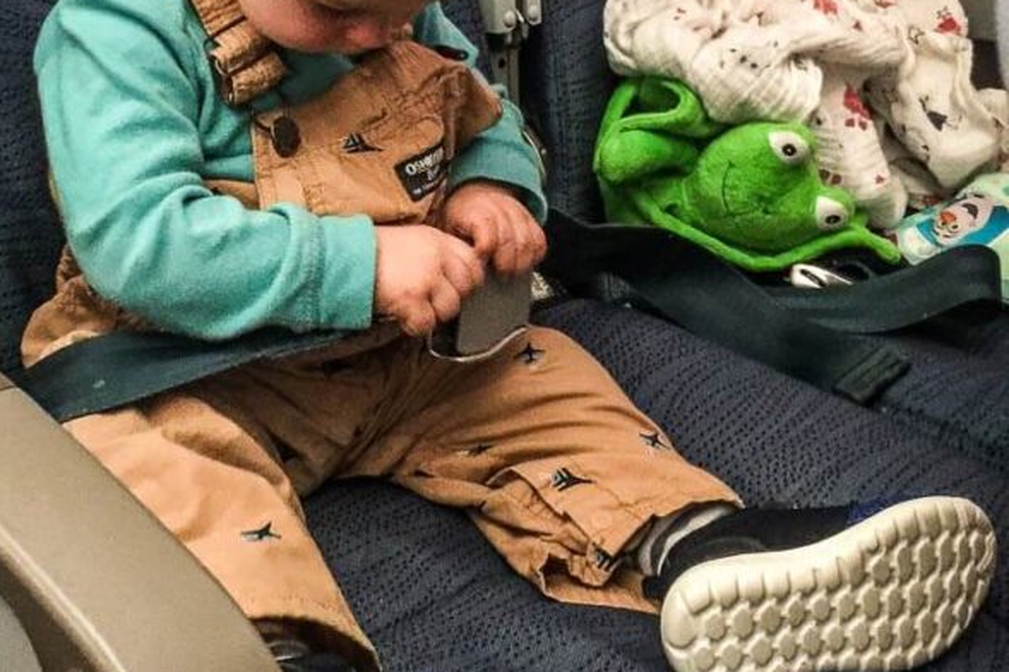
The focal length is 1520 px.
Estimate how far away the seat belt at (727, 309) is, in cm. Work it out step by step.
Endpoints: (553, 238), (904, 374)
Real size ≈ 31.0 cm
Apparent size = √((904 − 553)² + (374 − 238)²) = 376 px
Depth = focal length × real size / apparent size = 1520 × 31.0 / 376 = 125.3 cm
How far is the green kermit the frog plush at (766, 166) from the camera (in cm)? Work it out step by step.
Endpoints: (594, 152), (902, 259)
Real size ≈ 28.8 cm
Apparent size = √((902 − 594)² + (259 − 152)²) = 326 px
Depth = focal length × real size / apparent size = 1520 × 28.8 / 326 = 134.3 cm
